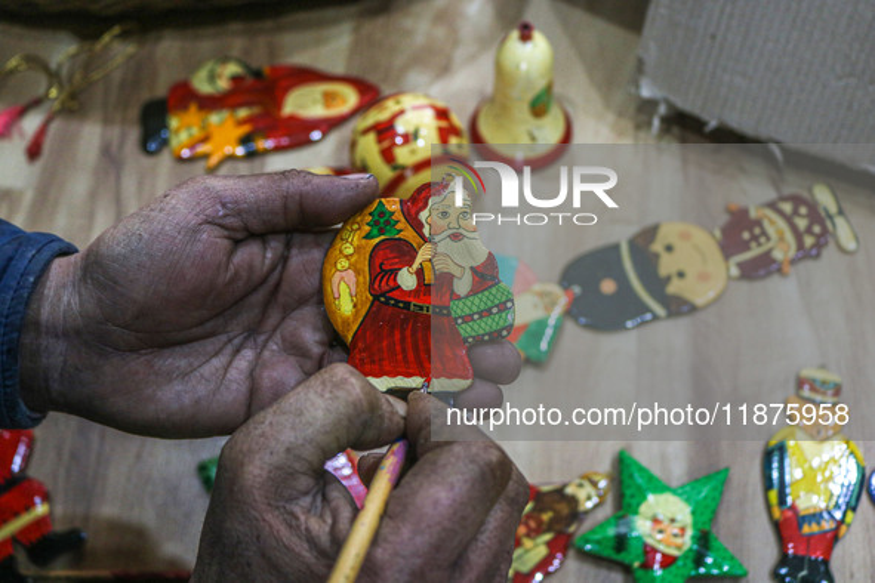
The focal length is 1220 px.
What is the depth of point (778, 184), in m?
0.525
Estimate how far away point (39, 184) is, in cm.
54.5
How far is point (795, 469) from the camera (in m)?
0.452
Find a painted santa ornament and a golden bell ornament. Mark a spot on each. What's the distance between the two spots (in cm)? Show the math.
Painted santa ornament: at (250, 110), depth ≈ 55.1 cm
Golden bell ornament: at (521, 105), depth ≈ 51.5 cm
Gap in the image plane ≈ 11.9 cm
Depth gap = 55.1 - 51.5 = 3.6 cm
Distance = √(gap in the image plane² + depth gap²) = √(11.9² + 3.6²) = 12.4 cm
